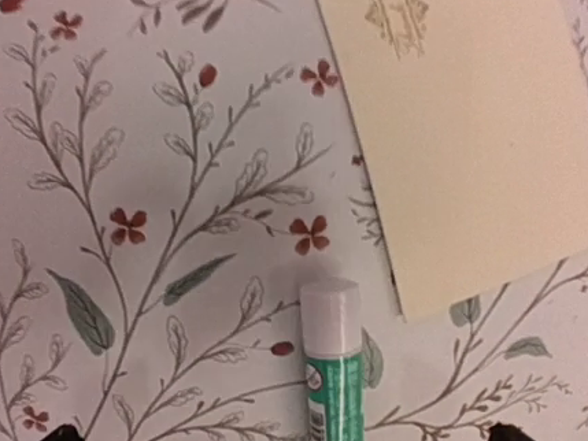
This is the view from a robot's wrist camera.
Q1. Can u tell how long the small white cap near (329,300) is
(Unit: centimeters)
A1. about 2.6 cm

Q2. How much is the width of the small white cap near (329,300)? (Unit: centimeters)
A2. about 1.9 cm

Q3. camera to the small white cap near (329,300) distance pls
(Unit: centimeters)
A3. about 14.6 cm

